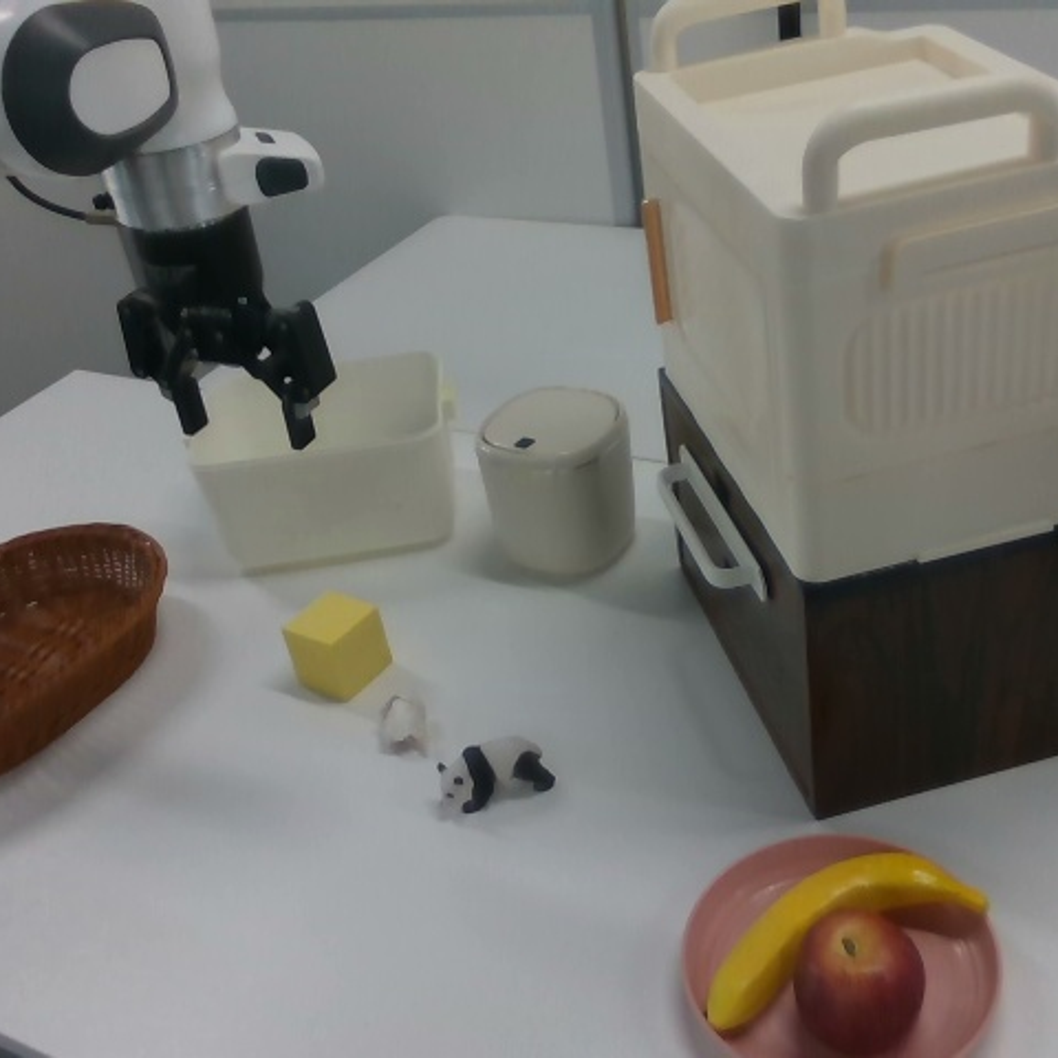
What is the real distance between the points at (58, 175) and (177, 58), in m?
0.104
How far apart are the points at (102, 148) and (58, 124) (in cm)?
2.9
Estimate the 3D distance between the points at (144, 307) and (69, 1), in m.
0.243
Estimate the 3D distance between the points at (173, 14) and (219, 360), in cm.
22.8
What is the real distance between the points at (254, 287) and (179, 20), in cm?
17.0
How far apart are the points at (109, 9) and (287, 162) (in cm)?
14.3
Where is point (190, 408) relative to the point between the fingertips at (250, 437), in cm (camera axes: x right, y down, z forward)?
-4.3, -2.0, 0.2
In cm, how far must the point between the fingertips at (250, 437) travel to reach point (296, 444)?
4.8
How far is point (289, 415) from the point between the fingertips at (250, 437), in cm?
5.7
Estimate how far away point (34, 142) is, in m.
0.697
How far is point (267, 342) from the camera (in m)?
0.907
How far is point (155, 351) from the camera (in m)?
0.944
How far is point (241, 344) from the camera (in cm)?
88.1
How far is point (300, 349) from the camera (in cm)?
86.7
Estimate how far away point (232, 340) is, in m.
0.877
